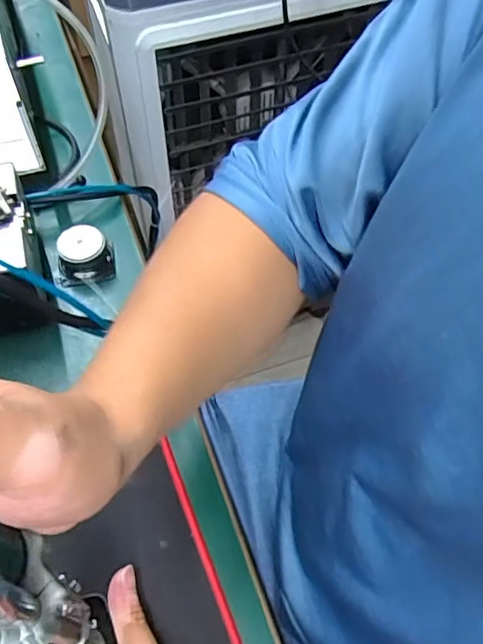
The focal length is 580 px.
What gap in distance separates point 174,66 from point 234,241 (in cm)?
44.5

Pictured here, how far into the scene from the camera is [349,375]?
352mm

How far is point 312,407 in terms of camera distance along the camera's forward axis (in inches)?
17.04

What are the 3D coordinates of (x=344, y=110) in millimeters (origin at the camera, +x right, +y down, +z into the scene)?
(54, -113, 314)

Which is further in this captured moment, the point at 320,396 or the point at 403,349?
the point at 320,396

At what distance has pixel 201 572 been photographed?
389 mm

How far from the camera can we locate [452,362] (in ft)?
0.827

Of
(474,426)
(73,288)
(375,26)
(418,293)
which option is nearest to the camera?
(474,426)

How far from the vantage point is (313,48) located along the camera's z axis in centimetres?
75.1

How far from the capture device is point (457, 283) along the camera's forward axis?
9.83 inches

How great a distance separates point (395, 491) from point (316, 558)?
5.76 inches

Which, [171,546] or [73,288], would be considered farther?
[73,288]

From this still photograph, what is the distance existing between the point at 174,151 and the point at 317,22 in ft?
0.796

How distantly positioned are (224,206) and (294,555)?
292mm

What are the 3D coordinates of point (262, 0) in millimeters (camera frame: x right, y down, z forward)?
(23, -369, 674)

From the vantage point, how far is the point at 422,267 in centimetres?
27.3

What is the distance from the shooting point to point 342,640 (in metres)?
0.403

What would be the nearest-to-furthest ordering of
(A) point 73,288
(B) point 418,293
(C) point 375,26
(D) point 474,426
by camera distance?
(D) point 474,426 → (B) point 418,293 → (C) point 375,26 → (A) point 73,288

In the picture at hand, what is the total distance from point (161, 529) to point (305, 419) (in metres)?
0.137

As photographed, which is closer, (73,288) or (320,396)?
(320,396)

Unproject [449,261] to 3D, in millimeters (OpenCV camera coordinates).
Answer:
(89, -26, 255)

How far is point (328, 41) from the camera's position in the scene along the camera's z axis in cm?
75.2

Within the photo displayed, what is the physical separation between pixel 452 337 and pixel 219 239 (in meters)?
0.149
